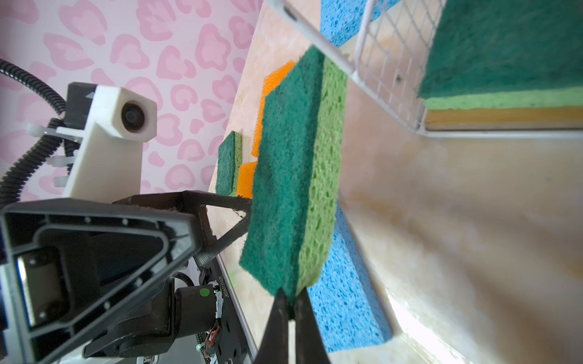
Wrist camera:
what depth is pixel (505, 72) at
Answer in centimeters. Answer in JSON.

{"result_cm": 9.1}

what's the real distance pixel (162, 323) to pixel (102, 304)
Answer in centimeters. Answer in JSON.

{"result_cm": 21.5}

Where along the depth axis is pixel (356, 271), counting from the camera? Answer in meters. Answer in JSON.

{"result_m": 0.152}

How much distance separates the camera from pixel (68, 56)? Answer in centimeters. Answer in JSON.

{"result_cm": 37.4}

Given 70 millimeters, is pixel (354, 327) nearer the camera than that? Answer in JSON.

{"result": false}

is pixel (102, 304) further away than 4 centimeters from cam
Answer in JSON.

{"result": true}

